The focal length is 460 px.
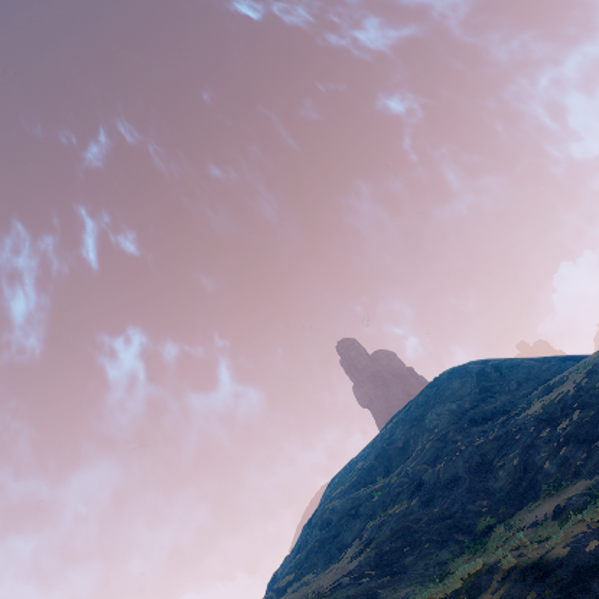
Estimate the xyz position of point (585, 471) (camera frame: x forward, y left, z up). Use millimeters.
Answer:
(20284, -12963, -7753)

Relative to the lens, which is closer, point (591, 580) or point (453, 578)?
point (591, 580)

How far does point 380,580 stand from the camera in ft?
73.9

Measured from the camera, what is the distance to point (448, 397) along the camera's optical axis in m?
43.6

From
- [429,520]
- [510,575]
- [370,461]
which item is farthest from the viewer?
[370,461]

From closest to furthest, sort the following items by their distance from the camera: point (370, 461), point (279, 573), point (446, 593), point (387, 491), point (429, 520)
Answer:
point (446, 593)
point (429, 520)
point (387, 491)
point (279, 573)
point (370, 461)

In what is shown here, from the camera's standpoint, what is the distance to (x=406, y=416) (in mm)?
49327

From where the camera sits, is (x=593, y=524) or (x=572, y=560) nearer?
(x=572, y=560)

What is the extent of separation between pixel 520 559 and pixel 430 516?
13.1 meters

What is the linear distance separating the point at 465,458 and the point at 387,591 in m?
11.6

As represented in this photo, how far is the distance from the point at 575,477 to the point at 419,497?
36.2 feet

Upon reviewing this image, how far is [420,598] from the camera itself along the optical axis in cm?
1568

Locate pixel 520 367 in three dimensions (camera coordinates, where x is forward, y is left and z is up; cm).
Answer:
(4150, -2052, -629)

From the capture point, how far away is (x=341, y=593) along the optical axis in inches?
883

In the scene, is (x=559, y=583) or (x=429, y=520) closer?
(x=559, y=583)

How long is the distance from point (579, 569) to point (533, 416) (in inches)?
724

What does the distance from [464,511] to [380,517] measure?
299 inches

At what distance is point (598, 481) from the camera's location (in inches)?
728

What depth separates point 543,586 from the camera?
12.1 m

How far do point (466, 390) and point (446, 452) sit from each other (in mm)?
9934

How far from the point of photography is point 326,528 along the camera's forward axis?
35908 mm

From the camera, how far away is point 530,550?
47.5ft

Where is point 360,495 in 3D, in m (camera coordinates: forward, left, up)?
(37.39, -5.09, -15.77)
